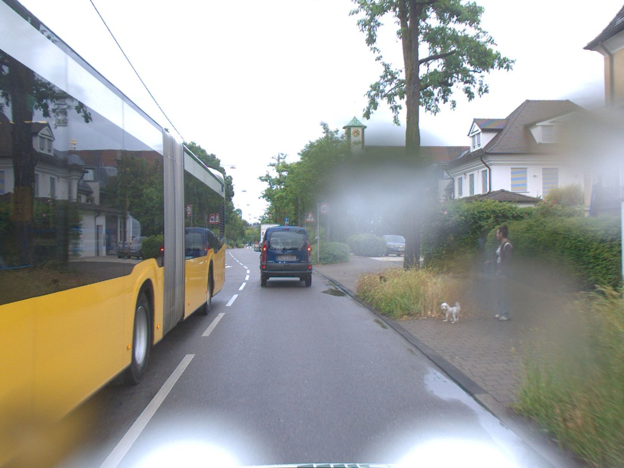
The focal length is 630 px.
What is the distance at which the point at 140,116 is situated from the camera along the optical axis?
635 cm

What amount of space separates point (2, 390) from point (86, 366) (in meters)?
1.34

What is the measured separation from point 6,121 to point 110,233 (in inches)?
47.6

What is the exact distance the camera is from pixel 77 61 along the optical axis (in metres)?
4.39

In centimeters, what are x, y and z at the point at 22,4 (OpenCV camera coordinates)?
(-152, -115, 330)

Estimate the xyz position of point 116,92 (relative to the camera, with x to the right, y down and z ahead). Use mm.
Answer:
(-1687, -1167, 5438)

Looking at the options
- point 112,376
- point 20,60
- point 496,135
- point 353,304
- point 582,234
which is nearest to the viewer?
point 20,60

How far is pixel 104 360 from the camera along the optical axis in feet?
16.5

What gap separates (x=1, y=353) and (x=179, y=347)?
18.4 feet

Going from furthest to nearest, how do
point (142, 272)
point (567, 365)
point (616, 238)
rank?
point (616, 238)
point (142, 272)
point (567, 365)

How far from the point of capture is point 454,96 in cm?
1753

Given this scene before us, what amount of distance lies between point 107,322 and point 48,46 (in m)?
2.15

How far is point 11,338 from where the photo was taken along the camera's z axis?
335cm

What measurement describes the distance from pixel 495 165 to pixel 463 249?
15715 millimetres

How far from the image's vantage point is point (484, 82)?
50.9ft

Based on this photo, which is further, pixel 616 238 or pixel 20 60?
pixel 616 238

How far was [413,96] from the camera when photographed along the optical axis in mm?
14577

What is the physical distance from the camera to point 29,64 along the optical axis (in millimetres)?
3650

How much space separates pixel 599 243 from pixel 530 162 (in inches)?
1131

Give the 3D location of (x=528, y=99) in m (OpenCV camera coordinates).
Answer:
(14.82, -8.78, 43.00)

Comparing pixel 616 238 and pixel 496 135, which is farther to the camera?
pixel 496 135

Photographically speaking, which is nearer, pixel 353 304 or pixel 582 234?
pixel 582 234

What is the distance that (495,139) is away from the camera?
41219 mm
